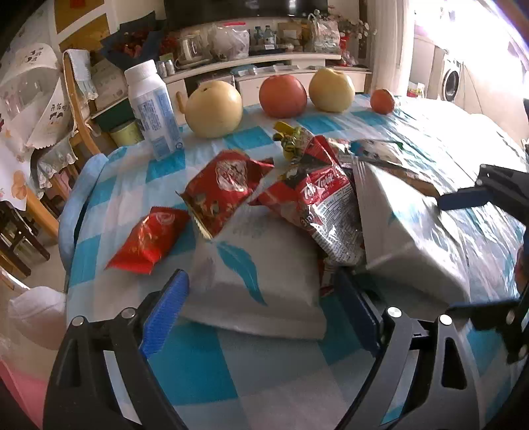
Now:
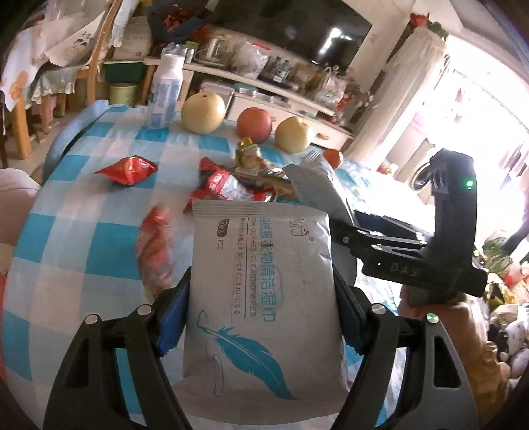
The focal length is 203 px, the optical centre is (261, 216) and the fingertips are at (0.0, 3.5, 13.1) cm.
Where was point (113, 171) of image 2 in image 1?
[128, 255]
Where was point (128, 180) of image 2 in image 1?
[151, 262]
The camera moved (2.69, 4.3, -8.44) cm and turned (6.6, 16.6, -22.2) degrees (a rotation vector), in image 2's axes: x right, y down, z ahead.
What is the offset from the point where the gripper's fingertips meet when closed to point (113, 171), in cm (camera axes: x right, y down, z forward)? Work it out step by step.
Same point in image 1: (128, 255)
Lens distortion: too large to triangulate
Depth ≈ 16.7 cm
Right of the camera ≈ -15.4 cm
Down from the camera ≈ -4.7 cm
From the fingertips = (right, down, depth) − fingertips = (-15.4, -4.7, 16.7) − (0.0, 3.5, 13.1) = (-15.4, -8.2, 3.6) cm
If I closed now, would that point be between the fingertips? no
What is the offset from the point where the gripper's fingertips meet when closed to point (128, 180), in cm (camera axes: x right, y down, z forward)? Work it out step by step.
Same point in image 1: (151, 262)
Lens distortion: too large to triangulate
Depth ≈ 17.4 cm
Right of the camera ≈ -13.7 cm
Down from the camera ≈ -3.6 cm
From the fingertips = (right, down, depth) − fingertips = (-13.7, -3.6, 17.4) − (0.0, 3.5, 13.1) = (-13.7, -7.1, 4.3) cm
If I closed now, would that point be between the fingertips? no
